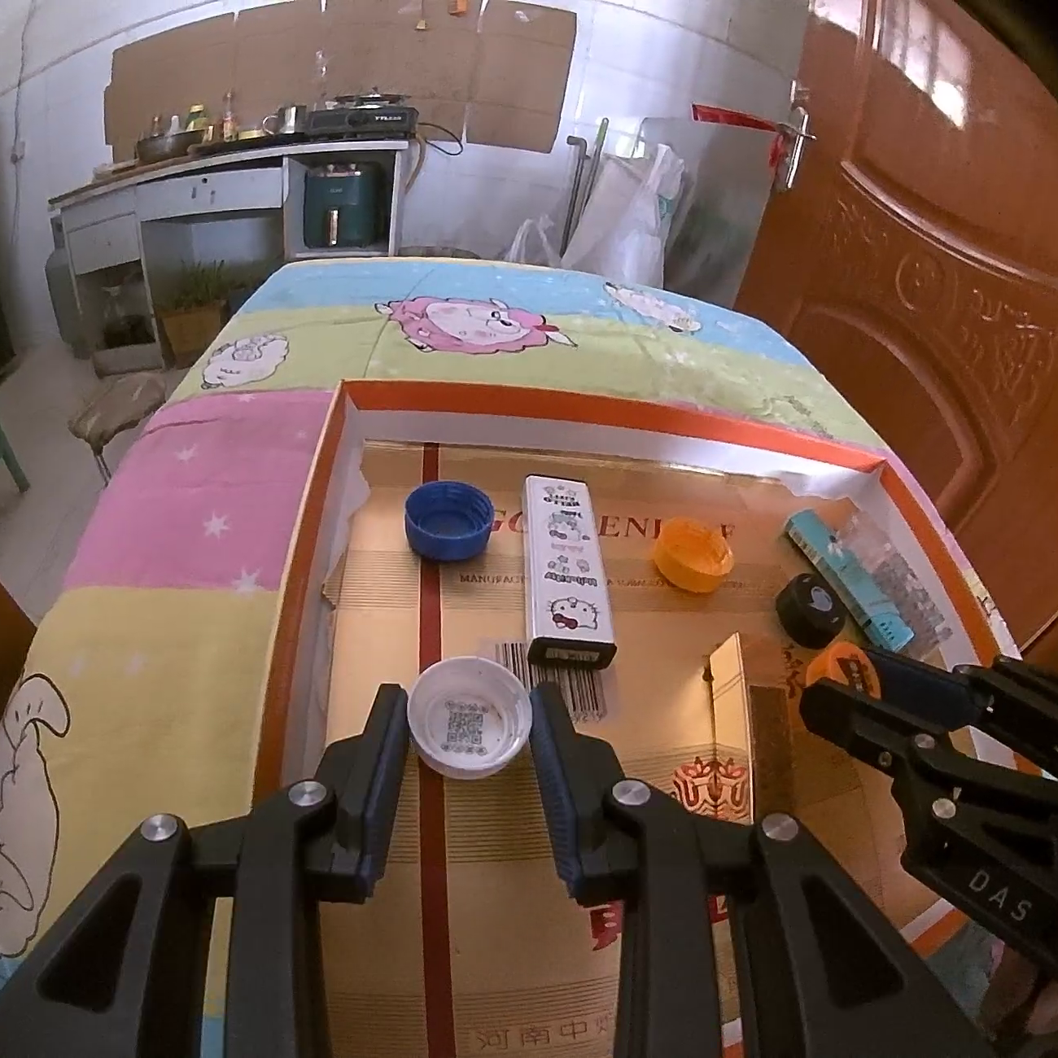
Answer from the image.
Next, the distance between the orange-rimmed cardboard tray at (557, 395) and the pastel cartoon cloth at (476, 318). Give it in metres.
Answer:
0.166
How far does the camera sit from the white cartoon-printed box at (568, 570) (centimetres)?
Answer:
15.3
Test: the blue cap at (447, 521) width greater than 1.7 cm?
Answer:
Yes.
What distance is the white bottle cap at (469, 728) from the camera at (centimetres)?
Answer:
12.2
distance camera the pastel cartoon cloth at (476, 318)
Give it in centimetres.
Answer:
31.8
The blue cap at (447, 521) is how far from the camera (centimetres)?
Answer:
17.0
